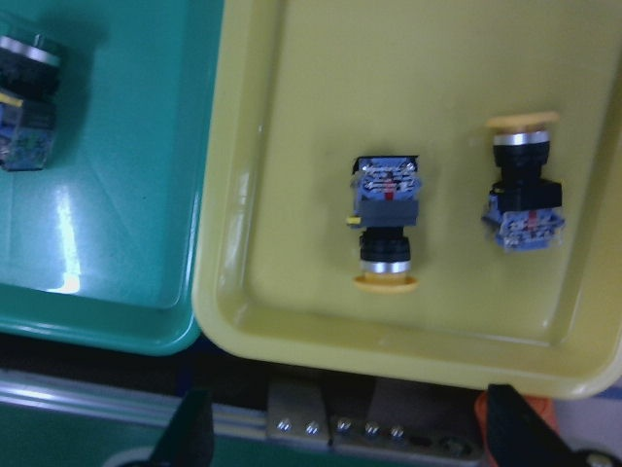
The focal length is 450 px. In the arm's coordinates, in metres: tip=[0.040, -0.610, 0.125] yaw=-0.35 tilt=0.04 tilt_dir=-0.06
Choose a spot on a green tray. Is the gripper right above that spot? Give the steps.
Green tray: pixel (100, 224)
Spot straight below the gripper: (325, 304)
Error right in the picture: about -0.135 m
Error up in the picture: about 0.055 m
Picture right, in the arm's axes = (cos(yaw), sin(yaw)) = (cos(-0.35), sin(-0.35)) = (0.939, -0.343)
Picture up, in the arm's axes = (-sin(yaw), cos(yaw)) = (0.343, 0.939)
Move = error right * picture right + error up * picture up = -0.135 * (0.939, -0.343) + 0.055 * (0.343, 0.939) = (-0.108, 0.098) m
Goal = tip + move = (0.040, -0.610) + (-0.108, 0.098) = (-0.068, -0.512) m
Distance to move = sqrt((-0.108)^2 + 0.098^2) = 0.146 m
Lined up (within 0.02 m)? 0.146 >= 0.02, so no
